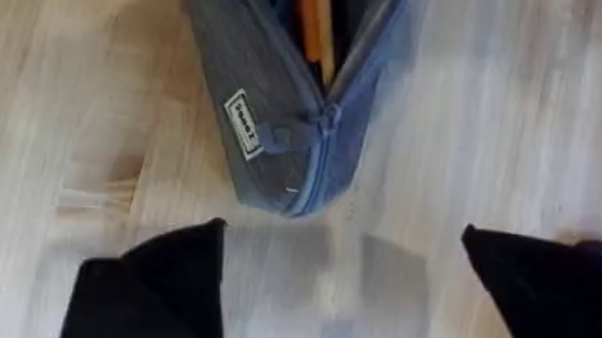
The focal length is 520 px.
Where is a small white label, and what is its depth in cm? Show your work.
Location: (239, 111)
Endpoints: (232, 95), (255, 155)
Size in the image = sqrt((255 - 232)**2 + (155 - 95)**2) = 64 px
Actual size ~ 3.8 cm
Depth = focal length * actual size / size in the image = 520 * 3.8 / 64 = 30.9 cm
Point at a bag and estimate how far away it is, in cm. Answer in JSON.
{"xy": [293, 127], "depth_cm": 26.3}
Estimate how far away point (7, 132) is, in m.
0.337
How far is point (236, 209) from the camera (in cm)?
33.6
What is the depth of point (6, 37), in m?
0.345
